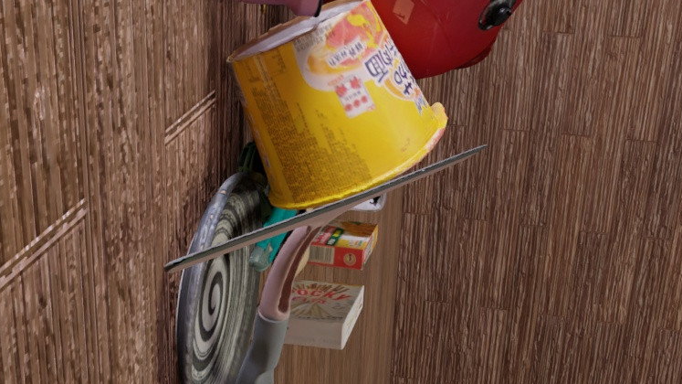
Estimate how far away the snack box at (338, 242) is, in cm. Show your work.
Edges: (313, 240), (374, 248)
True span ≈ 7.3 cm
Apparent span = sqrt((374 - 313)^2 + (248 - 240)^2) = 62 px
Focal length ≈ 840 px
Distance from the camera = focal length * true span / apparent span = 840 * 7.3 / 62 = 98.9 cm
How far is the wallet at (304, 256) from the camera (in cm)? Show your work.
Edges: (282, 210), (301, 271)
True span ≈ 6.6 cm
Apparent span = sqrt((301 - 282)^2 + (271 - 210)^2) = 64 px
Distance from the camera = focal length * true span / apparent span = 840 * 6.6 / 64 = 86.6 cm
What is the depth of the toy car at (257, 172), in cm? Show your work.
Edges: (244, 145), (272, 222)
True span ≈ 6.5 cm
Apparent span = sqrt((272 - 244)^2 + (222 - 145)^2) = 82 px
Distance from the camera = focal length * true span / apparent span = 840 * 6.5 / 82 = 66.6 cm
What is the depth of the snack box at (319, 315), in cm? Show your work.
Edges: (290, 303), (361, 310)
True span ≈ 6.9 cm
Apparent span = sqrt((361 - 290)^2 + (310 - 303)^2) = 71 px
Distance from the camera = focal length * true span / apparent span = 840 * 6.9 / 71 = 81.6 cm
